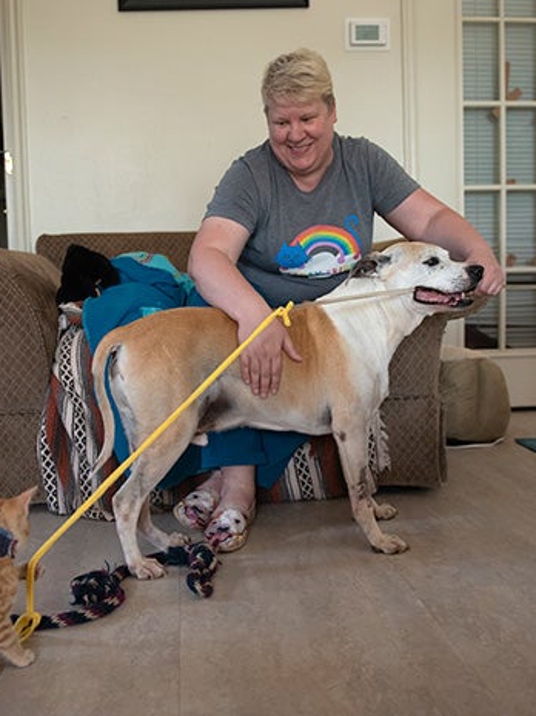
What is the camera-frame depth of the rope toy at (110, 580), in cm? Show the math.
Edge pixels: (41, 615), (214, 577)
Actual span across the line of sight ≈ 32.3 cm
Apparent span = sqrt((214 - 41)^2 + (615 - 577)^2) = 177 px
Focal length ≈ 740 px
Distance = focal length * actual span / apparent span = 740 * 32.3 / 177 = 135.0 cm
